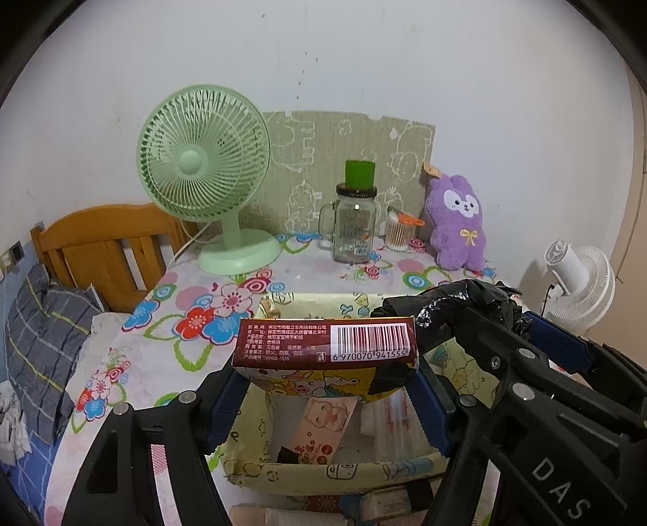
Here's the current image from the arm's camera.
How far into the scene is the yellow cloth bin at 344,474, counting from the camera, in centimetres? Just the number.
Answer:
9.8
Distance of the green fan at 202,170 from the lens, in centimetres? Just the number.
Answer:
28.3
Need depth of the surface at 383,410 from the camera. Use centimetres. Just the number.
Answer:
17.4
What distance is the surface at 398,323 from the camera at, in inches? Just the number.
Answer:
3.7
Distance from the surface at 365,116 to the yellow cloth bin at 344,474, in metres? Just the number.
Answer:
0.565
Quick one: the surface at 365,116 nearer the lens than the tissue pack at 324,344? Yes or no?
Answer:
No
